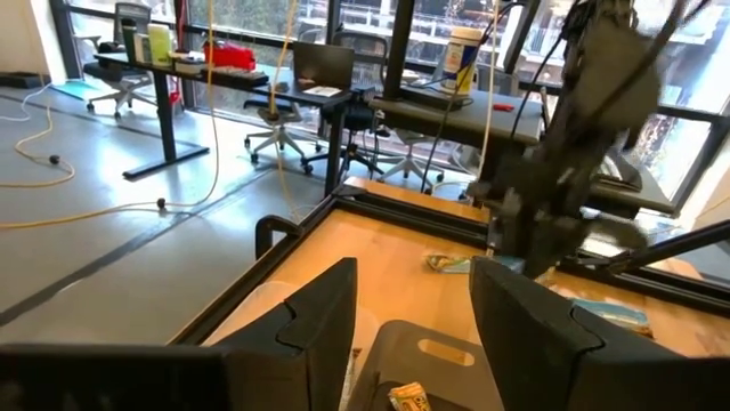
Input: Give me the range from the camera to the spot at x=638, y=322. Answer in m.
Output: 0.540
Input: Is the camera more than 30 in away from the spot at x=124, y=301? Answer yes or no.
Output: yes
